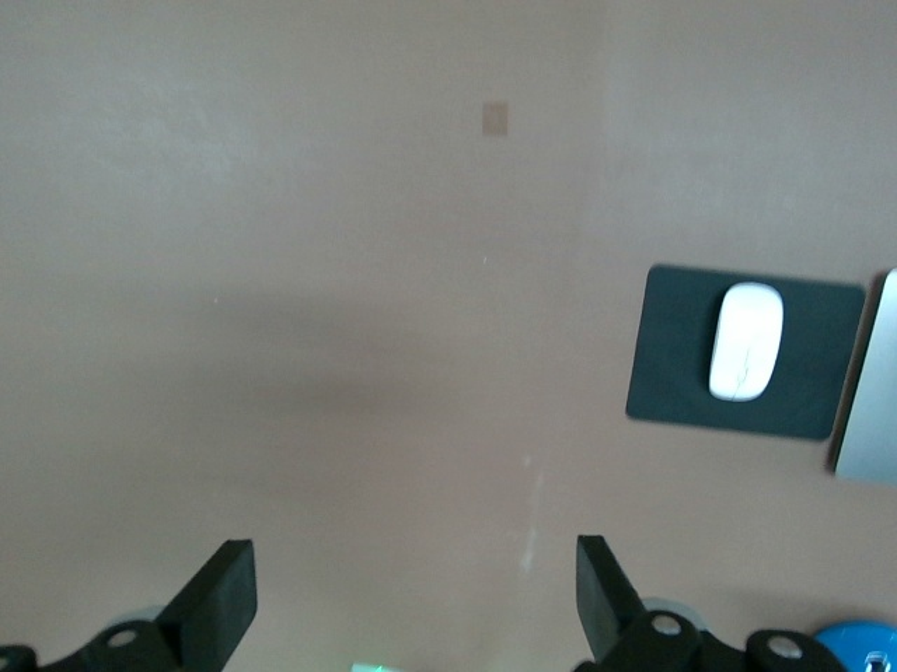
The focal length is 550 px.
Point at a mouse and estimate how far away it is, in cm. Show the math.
Position in the image: (751, 314)
Opposite edges: (737, 401), (757, 283)
Span in pixels = sqrt((757 - 737)^2 + (401 - 283)^2) = 120 px
Real span ≈ 11.6 cm
Distance = focal length * real span / span in pixels = 550 * 11.6 / 120 = 53.2 cm
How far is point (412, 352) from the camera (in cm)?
57.2
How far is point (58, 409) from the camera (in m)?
0.627
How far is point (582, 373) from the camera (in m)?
0.560
